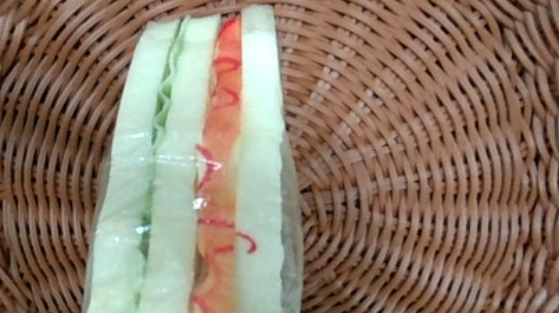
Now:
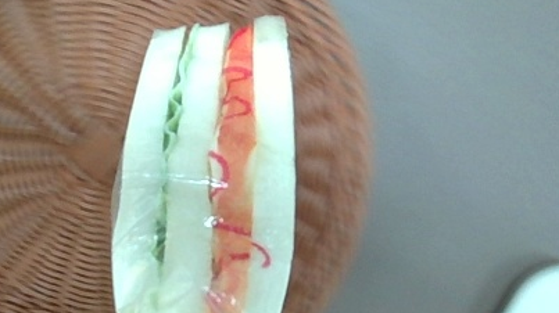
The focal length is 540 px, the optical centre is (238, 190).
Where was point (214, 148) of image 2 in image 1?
moved
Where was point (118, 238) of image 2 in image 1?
moved
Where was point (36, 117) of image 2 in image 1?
hidden
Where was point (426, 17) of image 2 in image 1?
out of view
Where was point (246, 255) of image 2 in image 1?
moved
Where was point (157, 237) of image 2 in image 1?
moved
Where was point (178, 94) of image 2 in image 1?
moved
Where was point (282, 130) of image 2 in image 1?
moved
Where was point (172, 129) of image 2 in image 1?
moved
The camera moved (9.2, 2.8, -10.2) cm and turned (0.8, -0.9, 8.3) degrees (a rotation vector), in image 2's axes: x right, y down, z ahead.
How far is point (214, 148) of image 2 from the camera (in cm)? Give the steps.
Same point in image 1: it moved, so can't triangulate
Depth: about 16.0 cm
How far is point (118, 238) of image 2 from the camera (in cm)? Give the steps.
Same point in image 1: it moved, so can't triangulate
Depth: about 15.1 cm
